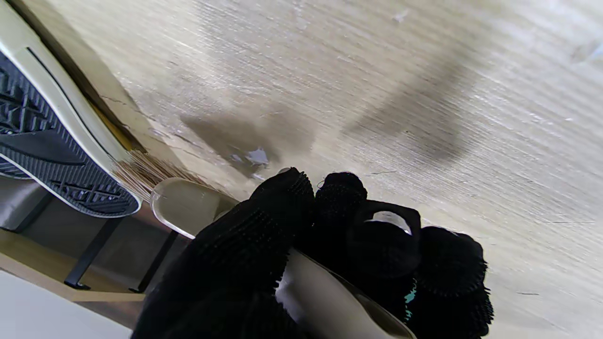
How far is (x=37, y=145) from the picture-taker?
0.554 ft

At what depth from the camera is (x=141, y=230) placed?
1.786 ft

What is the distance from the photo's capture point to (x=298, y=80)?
0.107 m

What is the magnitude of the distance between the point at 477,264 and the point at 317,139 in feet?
0.285

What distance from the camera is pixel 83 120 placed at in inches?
6.74

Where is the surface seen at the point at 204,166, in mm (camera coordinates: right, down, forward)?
(-83, -12, 238)

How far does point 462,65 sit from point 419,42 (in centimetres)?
1.5

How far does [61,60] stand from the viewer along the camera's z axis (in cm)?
16.5

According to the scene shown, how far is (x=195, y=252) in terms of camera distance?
65 millimetres

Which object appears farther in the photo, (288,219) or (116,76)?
(116,76)

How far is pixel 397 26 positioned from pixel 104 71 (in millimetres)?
170

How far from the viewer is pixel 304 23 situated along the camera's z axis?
0.085m

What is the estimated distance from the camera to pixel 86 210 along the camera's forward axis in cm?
23.7

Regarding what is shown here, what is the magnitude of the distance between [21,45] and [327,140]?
0.544ft

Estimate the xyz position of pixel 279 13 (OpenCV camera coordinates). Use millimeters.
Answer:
(-5, -55, 85)

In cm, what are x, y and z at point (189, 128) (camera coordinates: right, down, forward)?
(-7.4, -3.6, 18.0)

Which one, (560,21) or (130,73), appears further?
(130,73)

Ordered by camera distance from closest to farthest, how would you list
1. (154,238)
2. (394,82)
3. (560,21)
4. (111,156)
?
(560,21), (394,82), (111,156), (154,238)

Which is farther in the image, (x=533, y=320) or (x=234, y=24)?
(x=533, y=320)

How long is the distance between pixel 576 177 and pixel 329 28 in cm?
10.8

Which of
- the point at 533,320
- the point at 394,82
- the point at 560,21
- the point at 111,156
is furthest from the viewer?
the point at 533,320

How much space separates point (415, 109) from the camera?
98 mm
